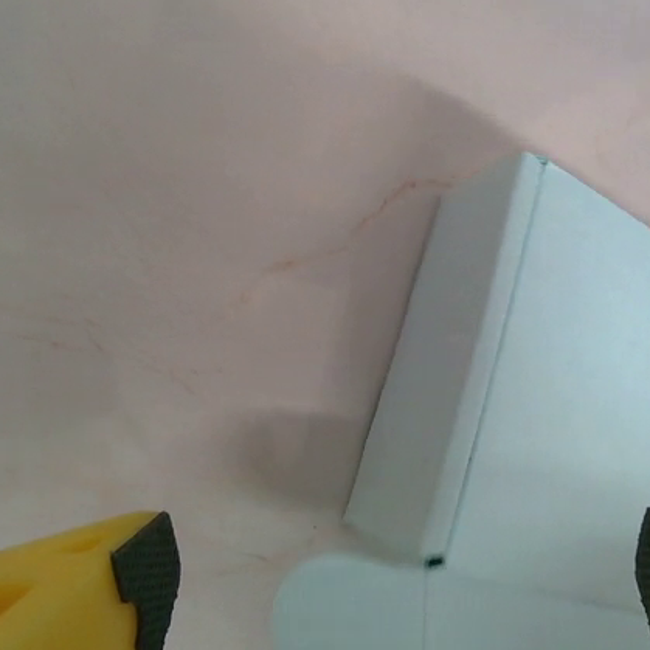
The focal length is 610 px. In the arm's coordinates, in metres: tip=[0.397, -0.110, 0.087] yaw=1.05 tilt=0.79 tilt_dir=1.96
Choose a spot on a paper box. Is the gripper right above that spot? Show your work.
Paper box: at (630, 391)
Spot straight below the gripper: (262, 489)
Gap right in the image ≈ 0.088 m
Gap up in the image ≈ 0.024 m
Image right, in the arm's axes = (cos(yaw), sin(yaw)) = (cos(1.05), sin(1.05)) = (0.498, 0.867)
Image up, in the arm's axes = (-sin(yaw), cos(yaw)) = (-0.867, 0.498)
Move = gap right · image right + gap up · image up = 0.088 · (0.498, 0.867) + 0.024 · (-0.867, 0.498) = (0.023, 0.088) m
Goal = tip + move = (0.397, -0.110) + (0.023, 0.088) = (0.420, -0.022) m
Length of the move = √(0.023² + 0.088²) = 0.091 m
Lined up (within 0.02 m)? 0.091 ≥ 0.02, so no
